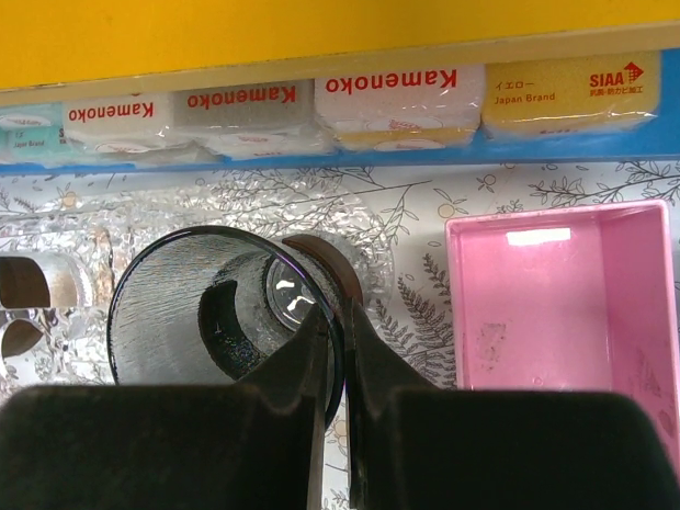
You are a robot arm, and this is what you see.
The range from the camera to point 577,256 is 212 millimeters.
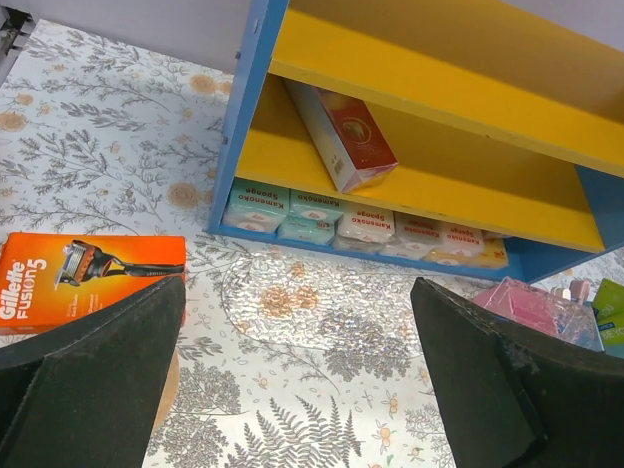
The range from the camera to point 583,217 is 535 millimeters.
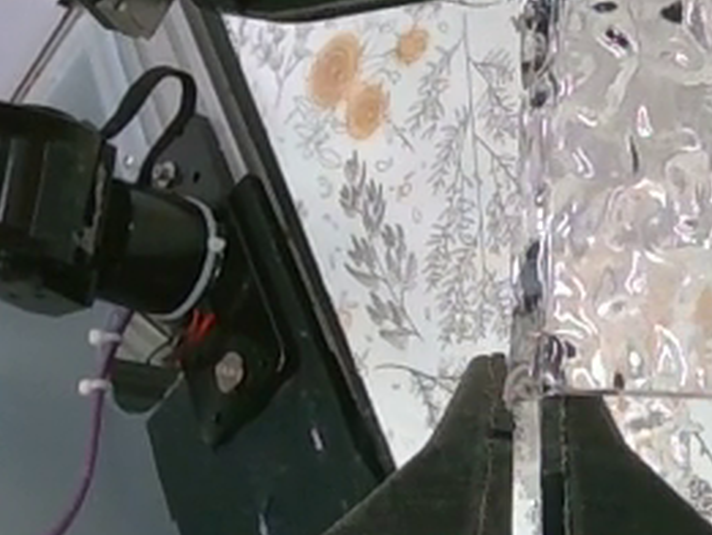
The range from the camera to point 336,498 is 476 millimeters.
